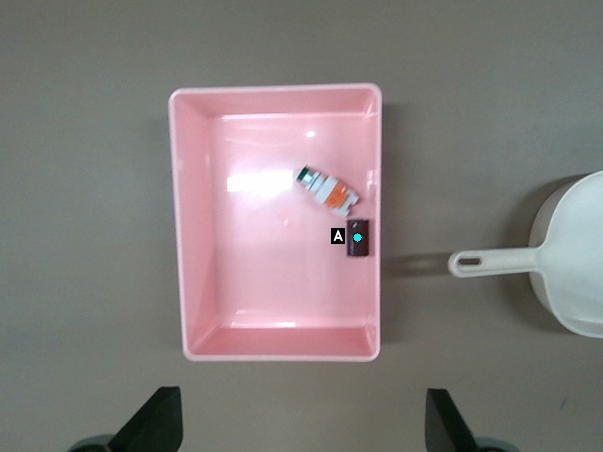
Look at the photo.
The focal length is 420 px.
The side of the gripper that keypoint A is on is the right.
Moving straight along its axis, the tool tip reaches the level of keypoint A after 39.7 centimeters.
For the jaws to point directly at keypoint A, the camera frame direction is up.
